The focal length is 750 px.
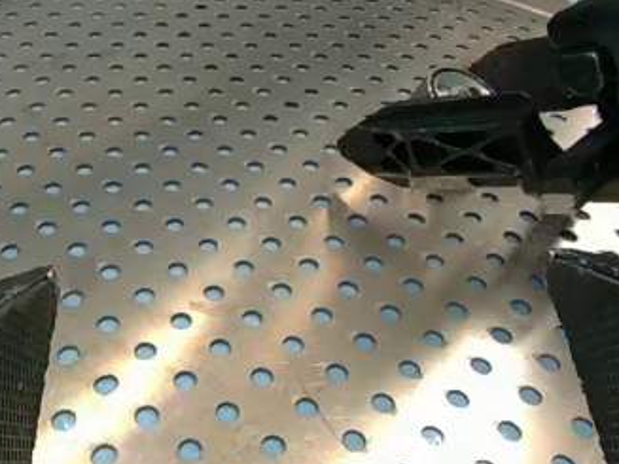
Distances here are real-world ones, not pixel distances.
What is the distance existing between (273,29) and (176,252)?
16.9 cm

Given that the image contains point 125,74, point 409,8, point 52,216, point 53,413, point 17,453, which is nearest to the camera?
point 17,453

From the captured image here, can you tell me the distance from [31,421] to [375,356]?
138mm

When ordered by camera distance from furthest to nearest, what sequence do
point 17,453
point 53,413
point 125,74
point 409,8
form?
point 409,8, point 125,74, point 53,413, point 17,453

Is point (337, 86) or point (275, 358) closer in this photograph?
point (275, 358)

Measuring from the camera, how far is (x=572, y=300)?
104mm

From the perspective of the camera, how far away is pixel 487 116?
0.765 ft

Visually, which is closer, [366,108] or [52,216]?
[52,216]

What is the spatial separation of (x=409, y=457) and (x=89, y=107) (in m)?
0.186

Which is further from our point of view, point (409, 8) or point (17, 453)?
point (409, 8)

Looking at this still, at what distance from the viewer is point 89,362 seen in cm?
20.1

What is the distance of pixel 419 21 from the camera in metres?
0.391

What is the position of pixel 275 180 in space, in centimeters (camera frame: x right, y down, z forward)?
(-1.3, -1.8, 27.1)

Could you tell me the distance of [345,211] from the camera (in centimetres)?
26.4

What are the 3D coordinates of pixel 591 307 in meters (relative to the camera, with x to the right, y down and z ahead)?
(0.036, 0.010, 0.099)

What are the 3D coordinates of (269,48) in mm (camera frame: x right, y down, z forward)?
(-19, -87, 349)

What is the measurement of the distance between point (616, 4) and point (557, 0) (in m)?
0.230

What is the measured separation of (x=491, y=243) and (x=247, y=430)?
11.5cm

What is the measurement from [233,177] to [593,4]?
0.129 meters

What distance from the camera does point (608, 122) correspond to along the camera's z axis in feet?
0.720

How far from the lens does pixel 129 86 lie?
1.009 feet

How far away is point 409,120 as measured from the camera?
256mm

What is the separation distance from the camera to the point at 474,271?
25.1 centimetres
